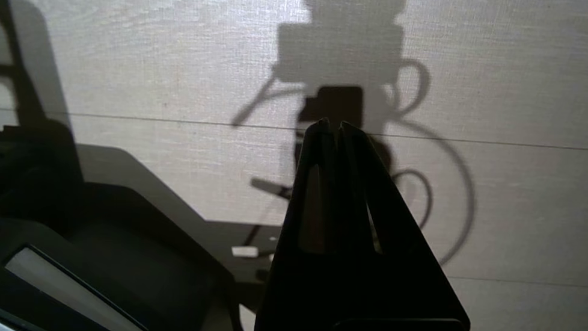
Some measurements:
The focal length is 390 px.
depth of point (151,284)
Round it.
Roughly 0.42 m.
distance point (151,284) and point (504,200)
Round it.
Roughly 0.42 m.
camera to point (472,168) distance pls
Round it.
Roughly 0.45 m.
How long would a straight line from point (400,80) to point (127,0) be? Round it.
Roughly 0.29 m.
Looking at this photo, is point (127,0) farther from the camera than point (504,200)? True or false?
False.
